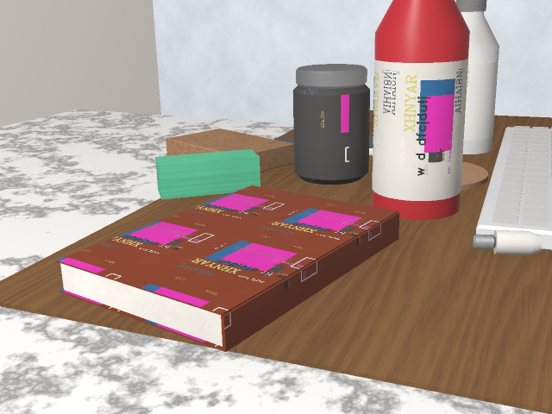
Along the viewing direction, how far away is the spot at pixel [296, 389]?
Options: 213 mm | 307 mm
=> 307 mm
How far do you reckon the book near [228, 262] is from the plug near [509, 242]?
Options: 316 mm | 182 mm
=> 182 mm
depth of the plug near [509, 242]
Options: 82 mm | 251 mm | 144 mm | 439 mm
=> 439 mm
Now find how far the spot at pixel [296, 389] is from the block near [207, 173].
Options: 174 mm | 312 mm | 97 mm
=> 312 mm
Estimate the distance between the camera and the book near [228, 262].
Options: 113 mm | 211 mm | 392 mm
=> 392 mm
